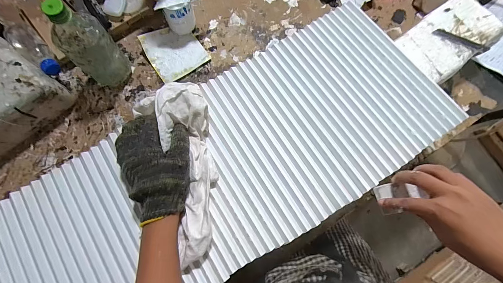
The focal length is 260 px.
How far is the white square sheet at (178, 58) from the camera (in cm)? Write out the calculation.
Endpoints: (153, 30), (181, 78)
True span ≈ 12.0 cm
Apparent span = sqrt((181 - 153)^2 + (78 - 30)^2) = 56 px
Distance = focal length * true span / apparent span = 260 * 12.0 / 56 = 55.7 cm
